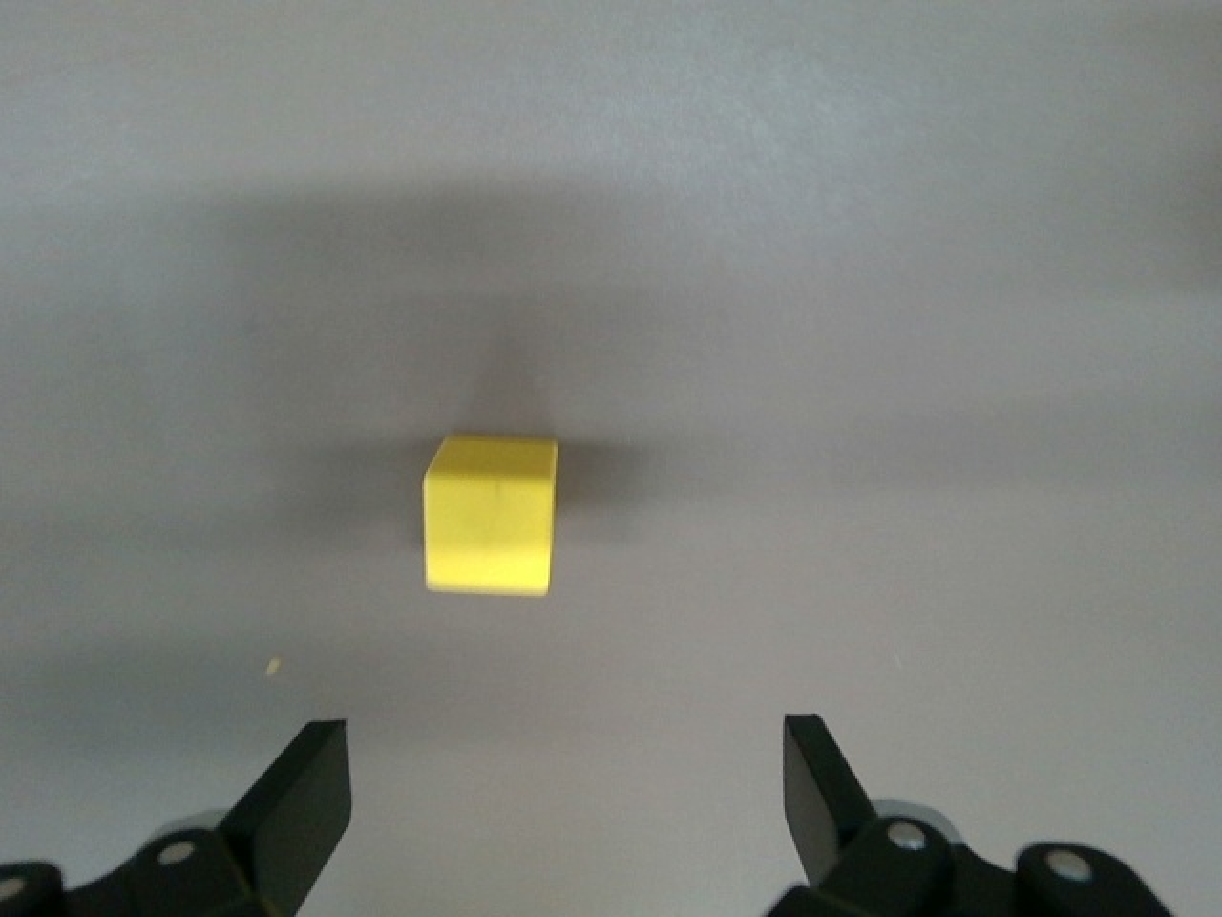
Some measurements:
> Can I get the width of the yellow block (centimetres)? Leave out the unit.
4.8
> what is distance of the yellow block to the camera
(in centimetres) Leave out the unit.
27.5
